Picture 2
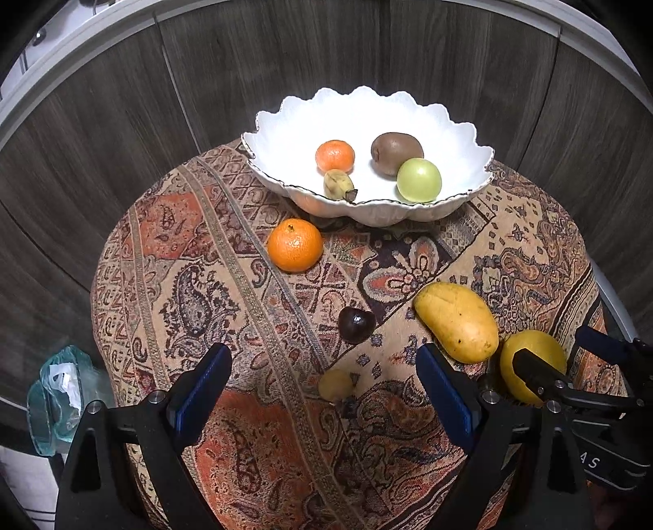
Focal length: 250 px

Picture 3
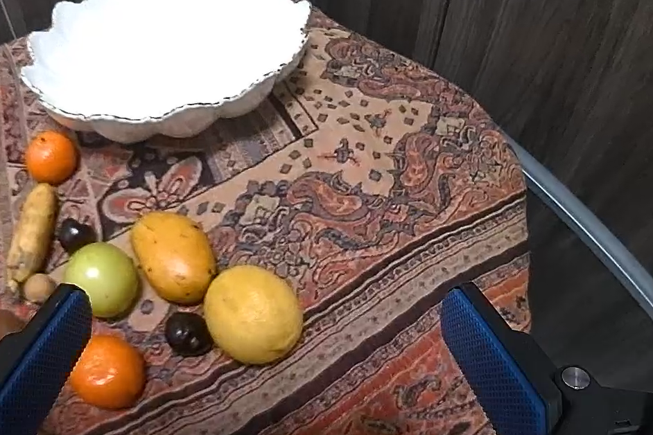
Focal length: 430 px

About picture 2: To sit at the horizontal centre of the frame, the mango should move left.
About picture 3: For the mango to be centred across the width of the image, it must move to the right.
